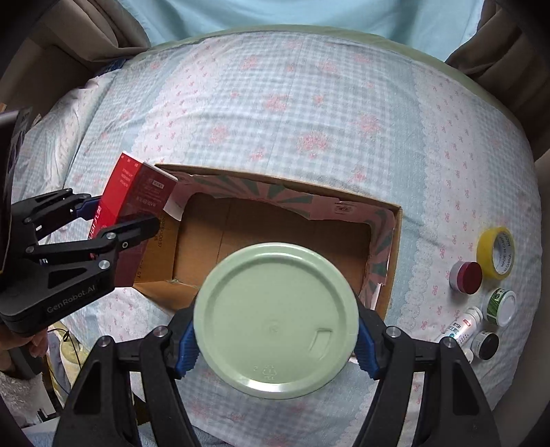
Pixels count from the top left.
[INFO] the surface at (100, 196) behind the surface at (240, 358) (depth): 5.5 centimetres.
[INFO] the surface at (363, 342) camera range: 7.4 centimetres.
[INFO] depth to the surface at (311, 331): 7.8 centimetres.
